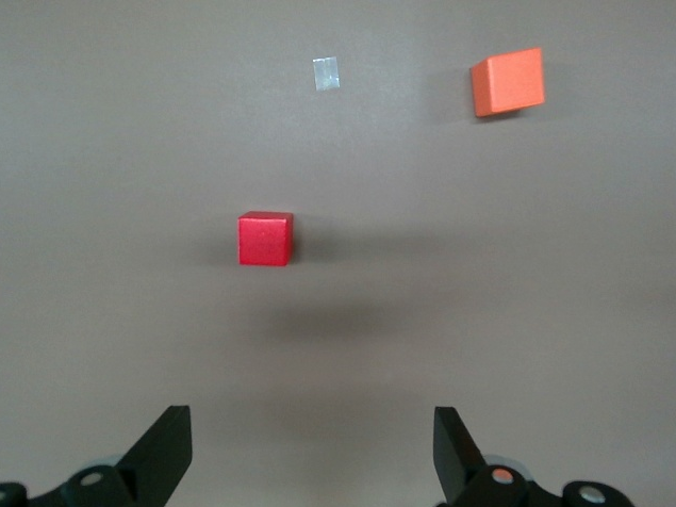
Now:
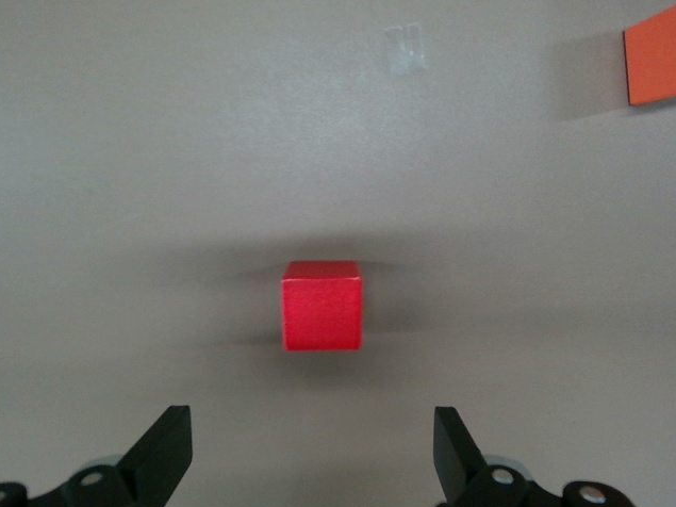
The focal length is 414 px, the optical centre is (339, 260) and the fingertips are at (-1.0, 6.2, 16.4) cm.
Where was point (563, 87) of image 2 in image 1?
[430, 103]
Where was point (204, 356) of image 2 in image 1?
[190, 272]
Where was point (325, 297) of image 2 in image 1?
[265, 231]
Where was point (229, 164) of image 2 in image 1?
[210, 144]
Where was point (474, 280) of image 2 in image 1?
[371, 229]
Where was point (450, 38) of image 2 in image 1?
[356, 68]
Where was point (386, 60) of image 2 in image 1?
[314, 80]
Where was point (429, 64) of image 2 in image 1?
[342, 84]
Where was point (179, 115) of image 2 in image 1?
[178, 110]
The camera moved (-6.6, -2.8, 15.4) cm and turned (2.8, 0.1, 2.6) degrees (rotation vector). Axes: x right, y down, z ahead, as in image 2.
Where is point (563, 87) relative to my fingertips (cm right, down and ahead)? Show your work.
In image 1: (430, 103)
Lens distortion: small
Without the rotation = (430, 103) rotated by (-2.8, -0.1, -2.6) degrees = (421, 122)
Shift in x = 421 − 563 = -142 px
Pixels from centre = 421 − 339 = 82 px
Depth = (focal length × move right − pixels from centre × move ahead) ÷ shift = (414 × (-6.6) − 82 × 15.4) ÷ (-142) = (-2732.4 − 1262.8) ÷ (-142) = -3995.2 ÷ (-142) = 28.1 cm
Right of the camera ≈ 15.4 cm
Down from the camera ≈ -11.8 cm
From the fingertips = (right, down, depth) − fingertips = (15.4, -11.8, 28.1) − (-1.0, 6.2, 16.4) = (16.4, -18.0, 11.7) cm
Between the fingers? no
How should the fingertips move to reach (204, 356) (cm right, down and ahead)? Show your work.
In image 1: (190, 272)
Lens distortion: small
Without the rotation = (190, 272) rotated by (-2.8, -0.1, -2.6) degrees = (190, 299)
Shift in y = 299 − 356 = -57 px
Pixels from centre = 299 − 260 = 39 px
Depth = (focal length × move down − pixels from centre × move ahead) ÷ shift = (414 × (-2.8) − 39 × 15.4) ÷ (-57) = (-1159.2 − 600.6) ÷ (-57) = -1759.8 ÷ (-57) = 30.9 cm
Right of the camera = (x − centre x) × depth ÷ focal length = (204 − 339) × 30.9 ÷ 414 = -10.1 cm
Down from the camera = (y − centre y) × depth ÷ focal length = (356 − 260) × 30.9 ÷ 414 = 7.2 cm
From the fingertips = (right, down, depth) − fingertips = (-10.1, 7.2, 30.9) − (-1.0, 6.2, 16.4) = (-9.1, 1.0, 14.5) cm
Between the fingers? no
